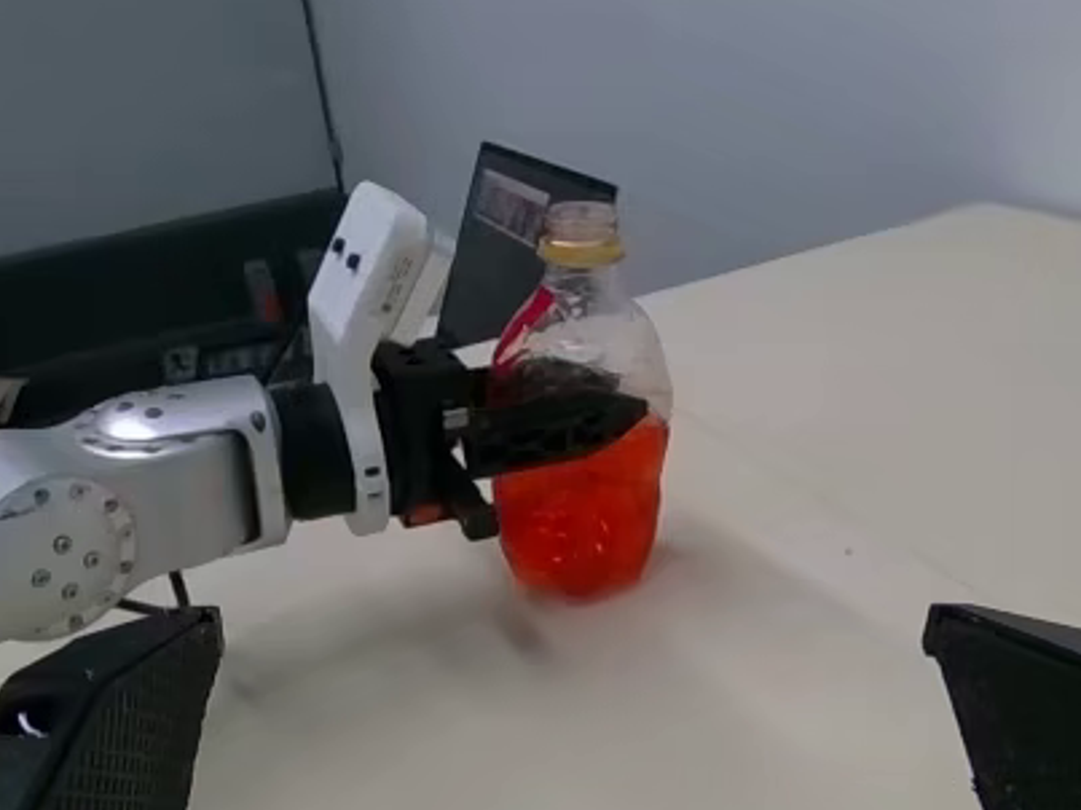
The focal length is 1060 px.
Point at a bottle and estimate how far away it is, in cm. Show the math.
Pixel: (578, 521)
Edges: (580, 205), (580, 599)
Size in the image = 599 - 205 = 394 px
Real size ≈ 15.2 cm
Depth = focal length × real size / size in the image = 1060 × 15.2 / 394 = 40.9 cm
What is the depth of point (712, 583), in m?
0.43
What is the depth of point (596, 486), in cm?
40.5
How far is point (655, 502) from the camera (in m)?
0.43
